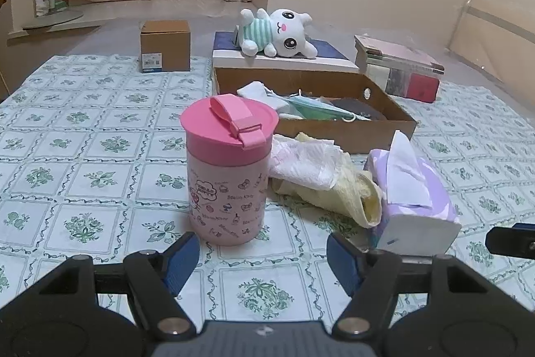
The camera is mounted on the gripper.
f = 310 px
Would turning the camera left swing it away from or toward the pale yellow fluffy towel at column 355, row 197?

Away from

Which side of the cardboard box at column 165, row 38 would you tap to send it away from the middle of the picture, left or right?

Right

